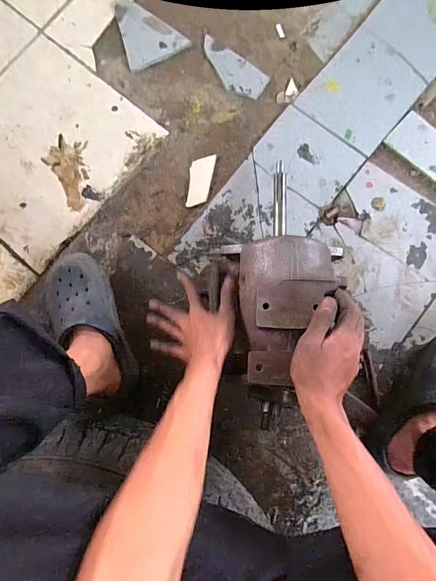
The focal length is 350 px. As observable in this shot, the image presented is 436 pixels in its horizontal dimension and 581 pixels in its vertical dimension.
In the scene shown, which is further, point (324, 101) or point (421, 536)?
point (324, 101)

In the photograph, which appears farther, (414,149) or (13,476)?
(414,149)

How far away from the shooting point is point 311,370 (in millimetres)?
391

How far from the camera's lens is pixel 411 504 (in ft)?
1.97

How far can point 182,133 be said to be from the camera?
2.449 ft

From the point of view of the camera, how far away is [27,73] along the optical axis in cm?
79.8

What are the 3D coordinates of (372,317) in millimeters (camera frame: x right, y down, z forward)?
(283, 50, 649)

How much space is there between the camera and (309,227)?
0.69 metres

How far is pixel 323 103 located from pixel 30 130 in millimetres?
623

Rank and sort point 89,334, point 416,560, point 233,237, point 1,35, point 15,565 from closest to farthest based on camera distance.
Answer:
point 416,560 → point 15,565 → point 89,334 → point 233,237 → point 1,35

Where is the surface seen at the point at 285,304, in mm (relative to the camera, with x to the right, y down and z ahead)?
(86, 18, 449)

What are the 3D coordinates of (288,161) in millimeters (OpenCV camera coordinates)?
(140, -255, 701)

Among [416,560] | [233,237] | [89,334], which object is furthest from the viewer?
[233,237]

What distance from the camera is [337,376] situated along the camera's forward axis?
39.3 cm

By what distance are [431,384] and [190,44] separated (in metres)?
0.82

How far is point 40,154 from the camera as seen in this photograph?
75.6cm

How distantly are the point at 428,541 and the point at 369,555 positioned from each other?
0.165ft

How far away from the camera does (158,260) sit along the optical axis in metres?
0.69

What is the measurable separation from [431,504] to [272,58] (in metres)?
0.90

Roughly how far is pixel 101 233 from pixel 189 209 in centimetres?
18.2

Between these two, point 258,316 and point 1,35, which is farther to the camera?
point 1,35

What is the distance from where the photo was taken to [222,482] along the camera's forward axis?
0.53 meters

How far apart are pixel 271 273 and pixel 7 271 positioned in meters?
0.57
